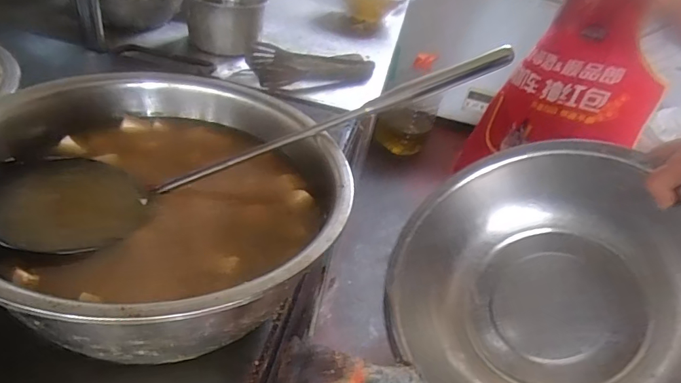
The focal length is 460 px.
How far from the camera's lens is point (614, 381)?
46.6 cm

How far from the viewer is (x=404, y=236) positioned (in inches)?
24.06

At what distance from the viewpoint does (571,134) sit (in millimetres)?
1179

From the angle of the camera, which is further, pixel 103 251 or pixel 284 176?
pixel 284 176

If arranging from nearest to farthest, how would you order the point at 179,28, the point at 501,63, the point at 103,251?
the point at 103,251, the point at 501,63, the point at 179,28

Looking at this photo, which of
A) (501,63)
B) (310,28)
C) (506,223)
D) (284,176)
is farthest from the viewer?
(310,28)

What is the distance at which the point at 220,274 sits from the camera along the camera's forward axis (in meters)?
0.294

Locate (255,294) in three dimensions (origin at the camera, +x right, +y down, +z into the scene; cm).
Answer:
(-4.6, 5.6, 24.0)

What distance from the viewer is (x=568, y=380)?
0.499 meters

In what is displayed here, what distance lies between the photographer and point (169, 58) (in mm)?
730

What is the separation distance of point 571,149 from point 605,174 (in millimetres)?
44

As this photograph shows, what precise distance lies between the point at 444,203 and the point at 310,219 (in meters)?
0.299

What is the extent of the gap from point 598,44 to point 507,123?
0.999 ft

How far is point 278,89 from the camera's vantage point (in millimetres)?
758

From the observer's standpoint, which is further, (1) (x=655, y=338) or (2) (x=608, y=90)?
(2) (x=608, y=90)

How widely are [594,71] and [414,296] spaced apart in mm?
804

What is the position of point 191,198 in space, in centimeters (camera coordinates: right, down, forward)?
(-11.7, 0.6, 35.1)

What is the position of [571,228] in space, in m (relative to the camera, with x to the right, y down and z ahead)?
(0.285, 0.048, 0.579)

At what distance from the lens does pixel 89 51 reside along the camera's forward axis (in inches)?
26.75

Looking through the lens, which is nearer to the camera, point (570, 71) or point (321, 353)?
point (321, 353)

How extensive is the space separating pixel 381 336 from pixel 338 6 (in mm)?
1027

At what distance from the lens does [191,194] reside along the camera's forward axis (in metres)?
0.353

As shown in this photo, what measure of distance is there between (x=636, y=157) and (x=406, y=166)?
1.439m
